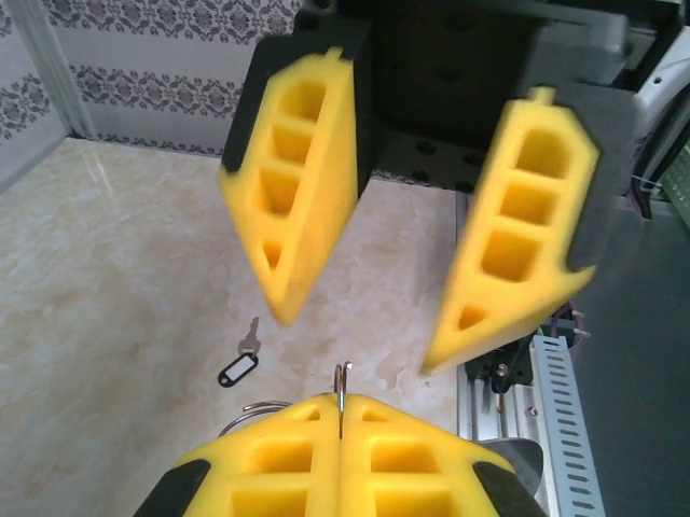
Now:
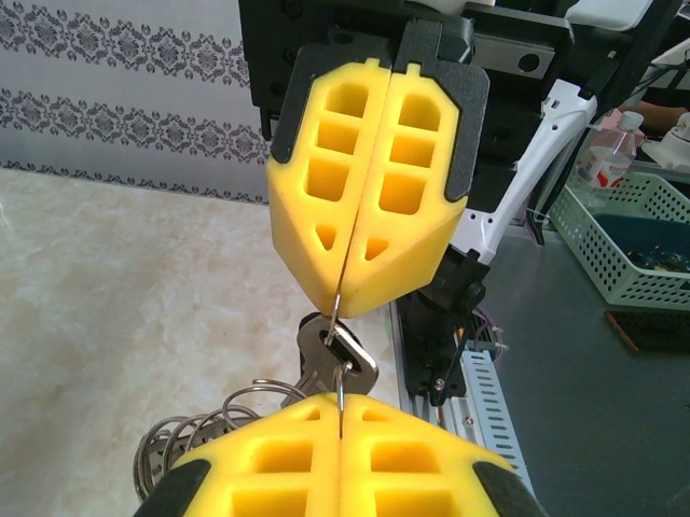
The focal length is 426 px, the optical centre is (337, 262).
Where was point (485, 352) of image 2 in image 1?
[561, 338]
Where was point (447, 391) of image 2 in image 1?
[512, 378]
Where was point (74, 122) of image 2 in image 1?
[159, 95]
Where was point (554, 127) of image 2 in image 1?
[657, 80]
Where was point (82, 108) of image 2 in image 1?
[165, 81]
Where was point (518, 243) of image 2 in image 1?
[617, 216]
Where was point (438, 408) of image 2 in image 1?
[499, 395]
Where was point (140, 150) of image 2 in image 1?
[218, 120]
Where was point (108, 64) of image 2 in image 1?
[186, 36]
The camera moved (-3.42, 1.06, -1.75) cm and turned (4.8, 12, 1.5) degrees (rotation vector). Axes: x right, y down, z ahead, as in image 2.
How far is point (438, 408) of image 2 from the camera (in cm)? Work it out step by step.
Same point in image 1: (499, 395)
Lens distortion: small
With the camera's turn undone = (499, 395) rotated by (-4.8, -12, -1.5) degrees = (410, 424)
Shift in x = 410 - 438 = -28 px
Pixels from centre = 410 - 337 = 73 px
Depth = (focal length * move right - pixels from centre * move ahead) / shift = (426 * (-3.42) - 73 * (-1.75)) / (-28) = (-1456.92 - (-127.75)) / (-28) = -1329.17 / (-28) = 47.5 cm
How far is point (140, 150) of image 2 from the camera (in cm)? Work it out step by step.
Same point in image 1: (218, 120)
Lens distortion: small
With the camera's turn undone = (218, 120) rotated by (-4.8, -12, -1.5) degrees = (115, 153)
Shift in x = 115 - 140 = -25 px
Pixels from centre = 115 - 337 = -222 px
Depth = (focal length * move right - pixels from centre * move ahead) / shift = (426 * (-3.42) - (-222) * (-1.75)) / (-25) = (-1456.92 - 388.5) / (-25) = -1845.42 / (-25) = 73.8 cm
